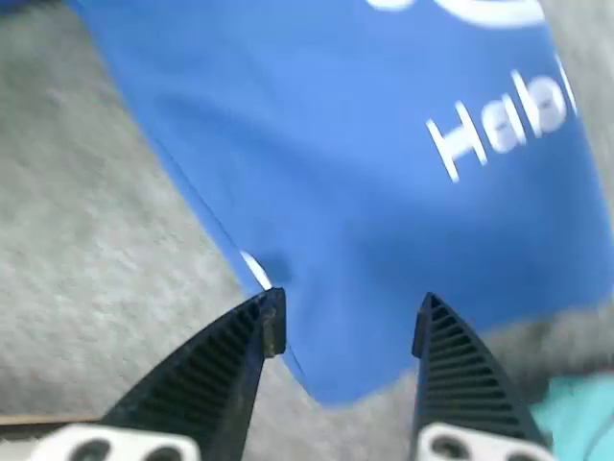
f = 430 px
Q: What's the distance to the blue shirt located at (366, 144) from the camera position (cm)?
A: I'd estimate 17.9 cm.
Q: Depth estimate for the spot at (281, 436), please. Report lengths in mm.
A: Roughly 227 mm.
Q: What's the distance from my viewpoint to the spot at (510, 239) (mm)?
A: The depth is 193 mm.
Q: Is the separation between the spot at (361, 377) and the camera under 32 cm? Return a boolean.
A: true
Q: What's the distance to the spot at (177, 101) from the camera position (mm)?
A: Approximately 170 mm.
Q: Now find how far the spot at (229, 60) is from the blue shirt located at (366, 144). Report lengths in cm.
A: Just about 6.3 cm.
